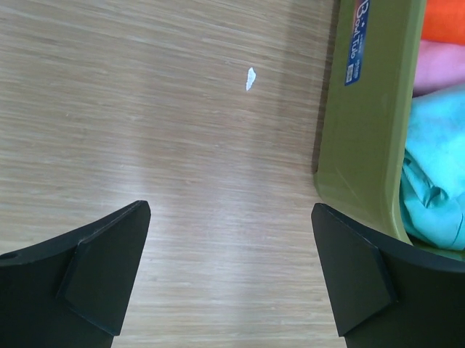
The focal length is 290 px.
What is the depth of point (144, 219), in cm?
14.5
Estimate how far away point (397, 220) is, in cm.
22.1
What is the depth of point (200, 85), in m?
0.345
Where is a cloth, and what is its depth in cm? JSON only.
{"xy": [433, 168], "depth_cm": 23.2}
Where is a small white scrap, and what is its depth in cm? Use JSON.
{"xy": [251, 76], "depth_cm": 35.8}
